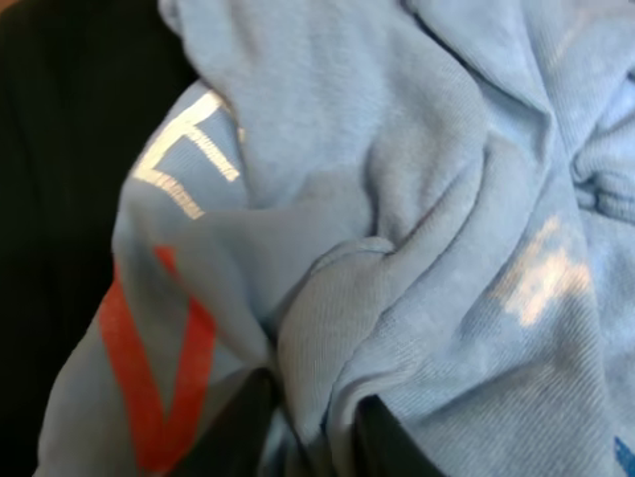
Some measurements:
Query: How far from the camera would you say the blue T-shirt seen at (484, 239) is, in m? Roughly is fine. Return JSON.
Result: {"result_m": 0.10}
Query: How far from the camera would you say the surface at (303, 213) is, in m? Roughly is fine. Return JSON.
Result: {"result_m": 0.10}
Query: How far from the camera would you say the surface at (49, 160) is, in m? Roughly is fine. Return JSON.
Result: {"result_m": 0.11}
